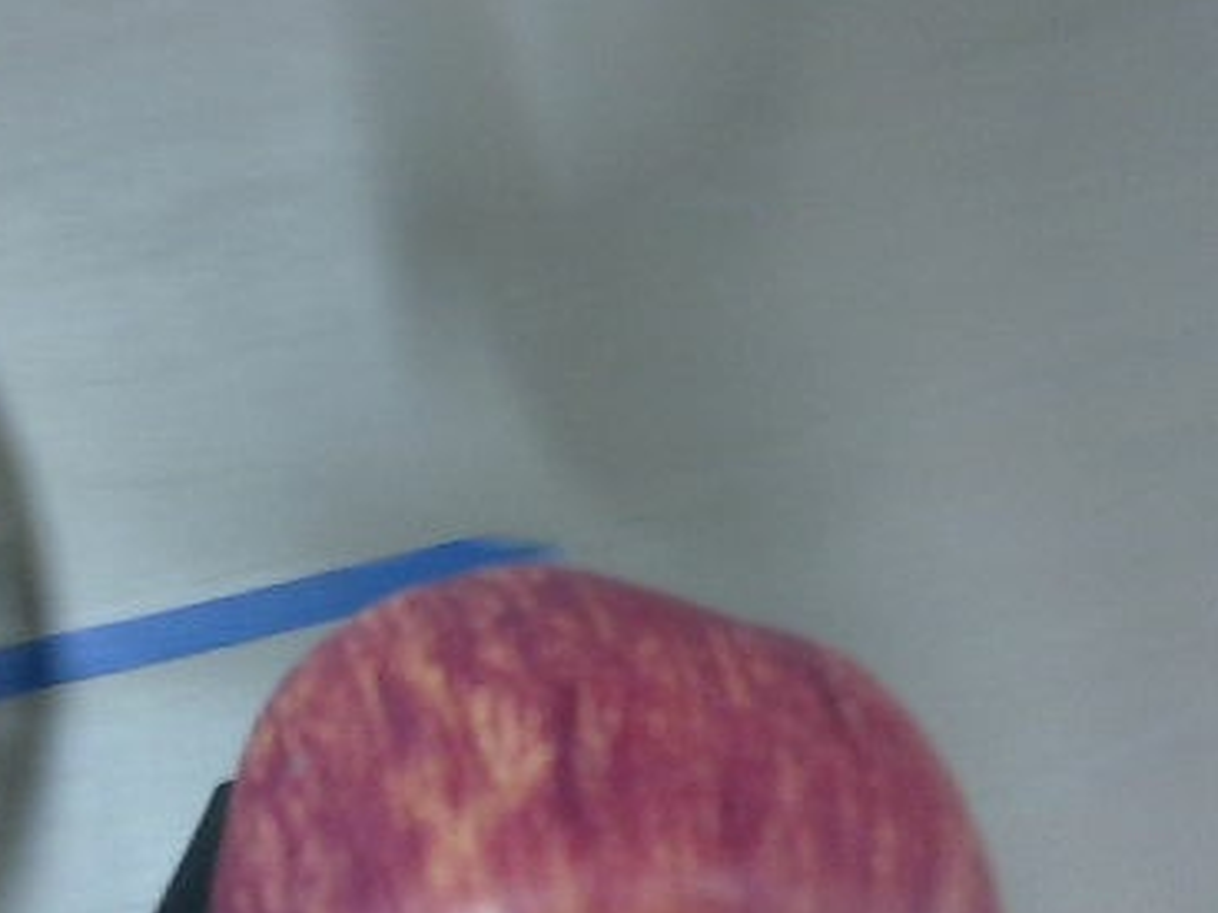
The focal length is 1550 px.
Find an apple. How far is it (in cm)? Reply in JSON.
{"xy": [602, 874], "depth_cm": 9.8}
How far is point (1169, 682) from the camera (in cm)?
29.5
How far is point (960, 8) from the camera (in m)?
0.271
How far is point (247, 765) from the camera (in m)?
0.118
